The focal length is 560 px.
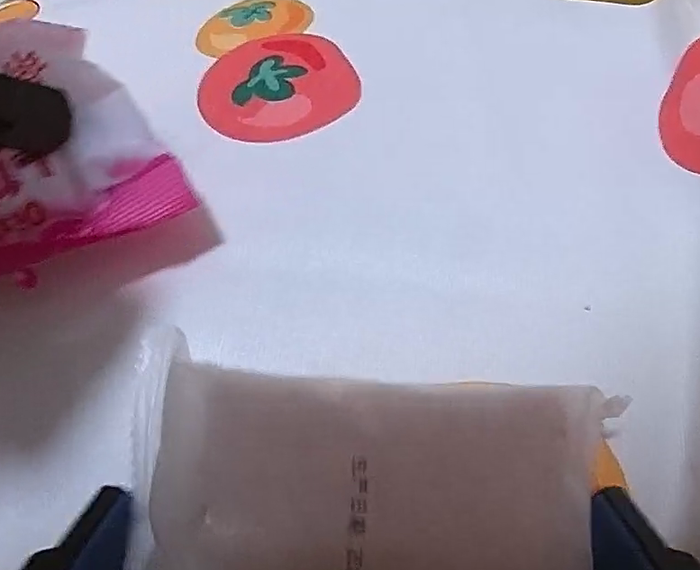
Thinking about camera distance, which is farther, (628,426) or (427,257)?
(427,257)

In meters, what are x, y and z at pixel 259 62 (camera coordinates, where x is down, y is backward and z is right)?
(-0.083, -0.191, -0.033)

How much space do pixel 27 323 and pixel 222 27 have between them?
0.140 meters

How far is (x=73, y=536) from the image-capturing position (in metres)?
0.080

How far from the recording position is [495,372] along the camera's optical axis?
127 millimetres

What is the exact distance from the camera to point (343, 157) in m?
0.163

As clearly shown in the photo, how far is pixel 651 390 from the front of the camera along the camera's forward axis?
122 mm

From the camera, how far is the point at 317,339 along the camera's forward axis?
0.133 meters

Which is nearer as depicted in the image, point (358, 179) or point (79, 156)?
point (79, 156)

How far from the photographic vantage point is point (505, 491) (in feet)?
0.320

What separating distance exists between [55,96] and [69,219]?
33 mm

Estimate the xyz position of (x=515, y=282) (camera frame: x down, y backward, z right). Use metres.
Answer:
(-0.001, -0.139, 0.043)

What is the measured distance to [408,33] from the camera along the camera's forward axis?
0.198 meters

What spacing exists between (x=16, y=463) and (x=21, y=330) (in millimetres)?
39

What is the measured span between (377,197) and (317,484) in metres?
0.084

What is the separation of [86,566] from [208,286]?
0.080 metres

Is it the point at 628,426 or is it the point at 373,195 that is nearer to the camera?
the point at 628,426

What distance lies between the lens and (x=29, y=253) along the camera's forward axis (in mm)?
126

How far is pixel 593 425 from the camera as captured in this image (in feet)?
0.344

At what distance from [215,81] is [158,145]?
57mm

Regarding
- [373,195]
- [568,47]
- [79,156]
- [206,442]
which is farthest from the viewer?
[568,47]

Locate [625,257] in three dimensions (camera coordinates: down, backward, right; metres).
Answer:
(-0.009, -0.142, 0.077)

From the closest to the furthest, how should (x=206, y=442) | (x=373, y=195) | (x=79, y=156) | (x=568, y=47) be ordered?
(x=206, y=442)
(x=79, y=156)
(x=373, y=195)
(x=568, y=47)
